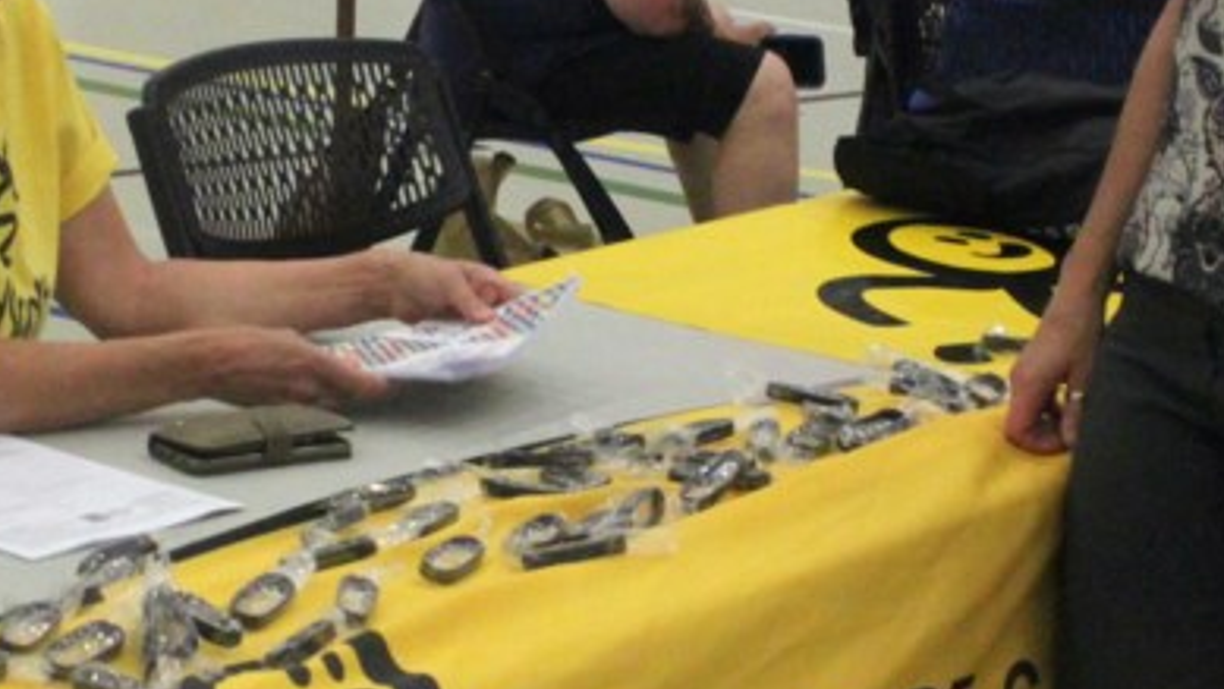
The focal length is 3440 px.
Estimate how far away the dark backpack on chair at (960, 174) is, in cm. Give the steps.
Edges: (836, 143), (1091, 201)
Physical size ~ 26.7 cm
Size in pixels = sqrt((1091 - 836)**2 + (201 - 143)**2) = 262 px
Depth = focal length * physical size / size in pixels = 3440 * 26.7 / 262 = 350.6 cm
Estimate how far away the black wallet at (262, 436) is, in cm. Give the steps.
Edges: (148, 449), (349, 426)
Physical size ~ 14.3 cm
Size in pixels = sqrt((349 - 148)**2 + (449 - 426)**2) = 202 px
Depth = focal length * physical size / size in pixels = 3440 * 14.3 / 202 = 243.5 cm
